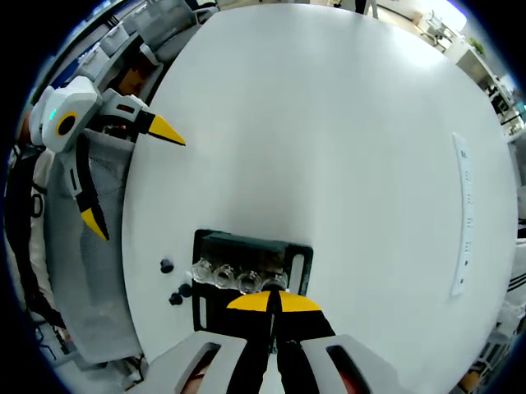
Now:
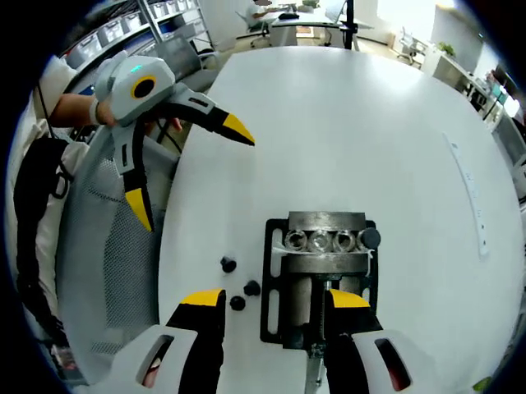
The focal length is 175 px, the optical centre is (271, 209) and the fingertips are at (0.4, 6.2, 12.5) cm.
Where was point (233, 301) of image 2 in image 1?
[172, 297]
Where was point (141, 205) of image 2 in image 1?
[94, 222]
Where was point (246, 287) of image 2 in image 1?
[180, 288]
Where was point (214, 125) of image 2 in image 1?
[143, 130]
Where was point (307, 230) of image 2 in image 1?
[214, 262]
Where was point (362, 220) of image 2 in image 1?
[279, 261]
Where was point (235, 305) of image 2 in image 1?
[174, 301]
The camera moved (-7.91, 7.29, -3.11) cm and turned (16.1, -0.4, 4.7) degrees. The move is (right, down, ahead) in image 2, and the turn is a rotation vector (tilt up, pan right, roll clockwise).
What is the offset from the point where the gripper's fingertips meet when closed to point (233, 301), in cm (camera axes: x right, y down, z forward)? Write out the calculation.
Same point in image 1: (172, 297)
Lens distortion: too large to triangulate
Estimated depth ≈ 17.9 cm
Right of the camera ≈ -4.4 cm
Down from the camera ≈ 10.7 cm
Offset = (right, down, depth) - fingertips = (-4.4, 10.7, 17.9) - (0.4, 6.2, 12.5) = (-4.8, 4.5, 5.4) cm
Would the fingertips close on that exact spot? no
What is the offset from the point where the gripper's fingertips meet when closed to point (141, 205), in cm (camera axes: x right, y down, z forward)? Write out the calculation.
Same point in image 1: (94, 222)
Lens distortion: too large to triangulate
Estimated depth ≈ 15.0 cm
Right of the camera ≈ -13.9 cm
Down from the camera ≈ -0.4 cm
Offset = (right, down, depth) - fingertips = (-13.9, -0.4, 15.0) - (0.4, 6.2, 12.5) = (-14.3, -6.6, 2.5) cm
Would the fingertips close on that exact spot? no
